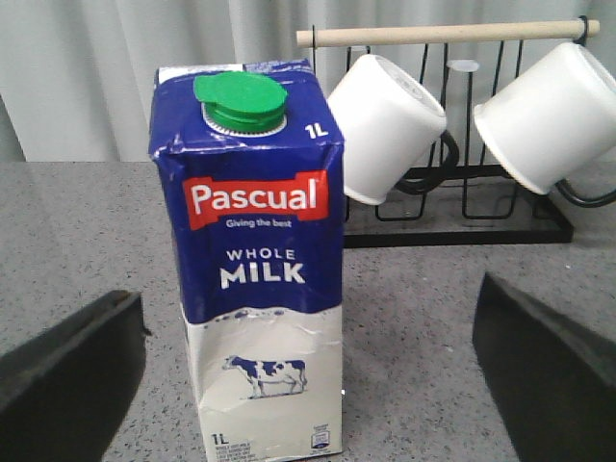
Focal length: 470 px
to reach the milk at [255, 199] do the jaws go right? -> no
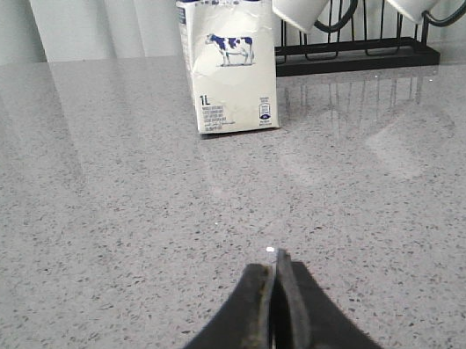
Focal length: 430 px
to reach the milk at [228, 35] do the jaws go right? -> no
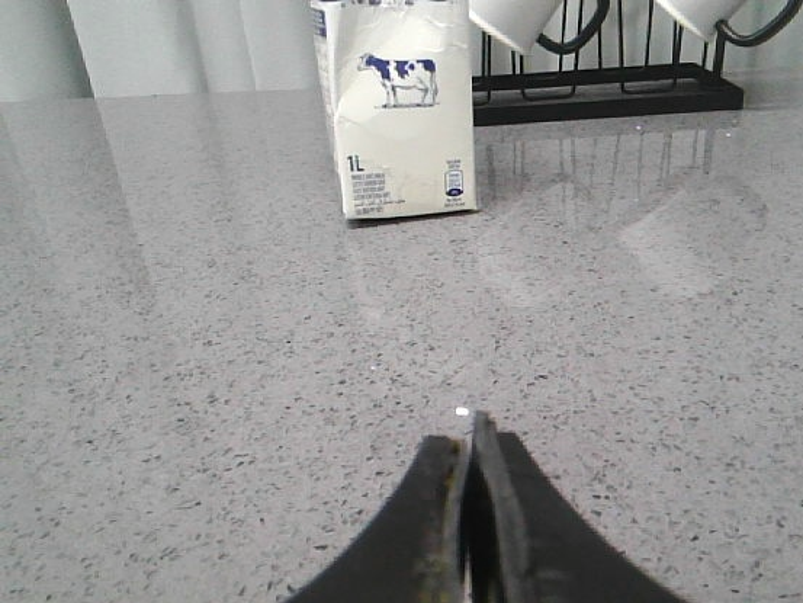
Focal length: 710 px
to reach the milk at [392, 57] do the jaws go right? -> no
